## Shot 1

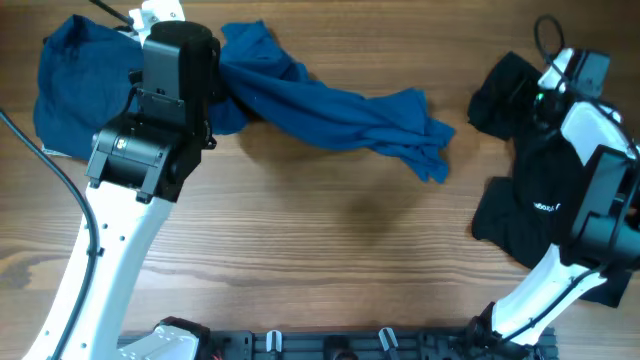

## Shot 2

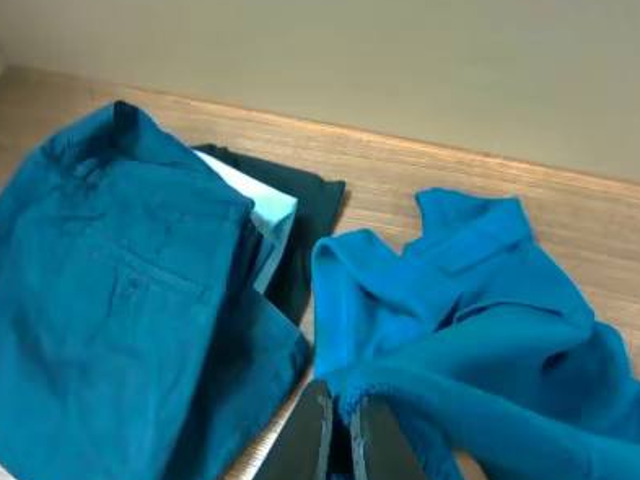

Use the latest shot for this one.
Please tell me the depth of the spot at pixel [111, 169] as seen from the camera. ~514mm
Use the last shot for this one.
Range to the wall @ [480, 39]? ~440mm
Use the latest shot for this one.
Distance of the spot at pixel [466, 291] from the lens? ~432mm
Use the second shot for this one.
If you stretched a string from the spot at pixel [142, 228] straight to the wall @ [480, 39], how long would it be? ~334mm
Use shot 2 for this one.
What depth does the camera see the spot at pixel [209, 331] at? ~398mm
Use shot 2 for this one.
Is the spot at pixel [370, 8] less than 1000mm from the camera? yes
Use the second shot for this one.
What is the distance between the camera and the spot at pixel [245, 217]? ~440mm
